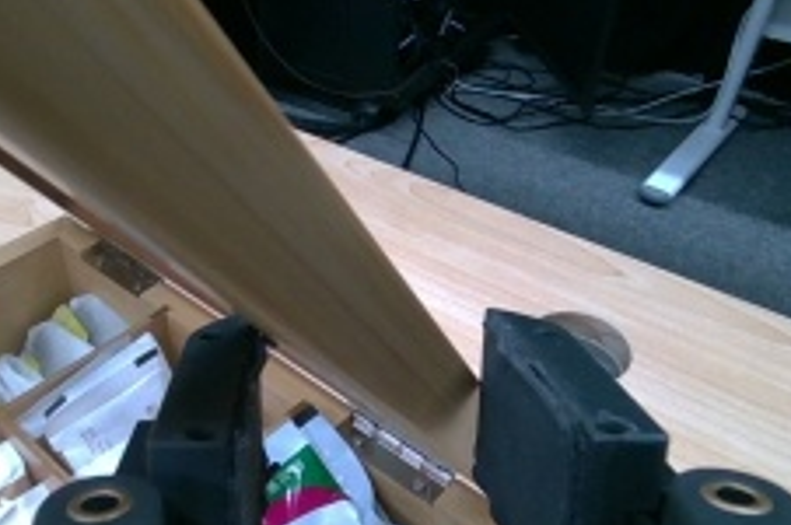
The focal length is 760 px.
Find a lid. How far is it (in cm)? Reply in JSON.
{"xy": [19, 12], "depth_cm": 4.3}
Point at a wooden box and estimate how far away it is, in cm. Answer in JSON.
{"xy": [8, 288], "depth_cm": 30.6}
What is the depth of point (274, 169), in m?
0.061
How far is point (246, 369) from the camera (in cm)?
8.7
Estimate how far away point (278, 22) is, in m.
1.597
